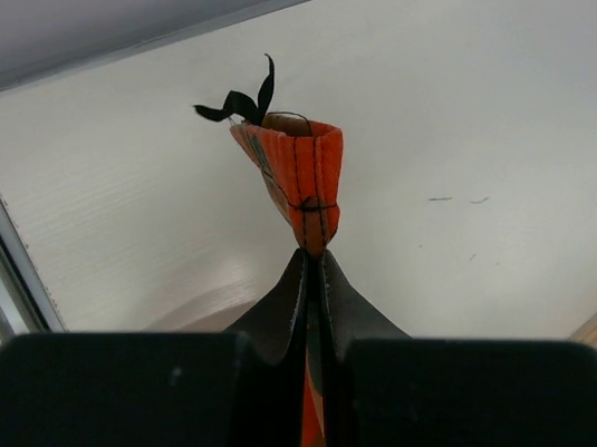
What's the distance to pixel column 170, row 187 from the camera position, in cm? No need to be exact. 35 cm from the camera.
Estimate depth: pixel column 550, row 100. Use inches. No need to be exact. 16 in.
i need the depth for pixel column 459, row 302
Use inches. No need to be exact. Roughly 16 in from the viewpoint.
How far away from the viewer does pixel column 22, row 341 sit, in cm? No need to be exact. I'd say 4 cm.
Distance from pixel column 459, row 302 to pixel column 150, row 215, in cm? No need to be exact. It's about 28 cm.
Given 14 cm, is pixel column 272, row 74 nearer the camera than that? No
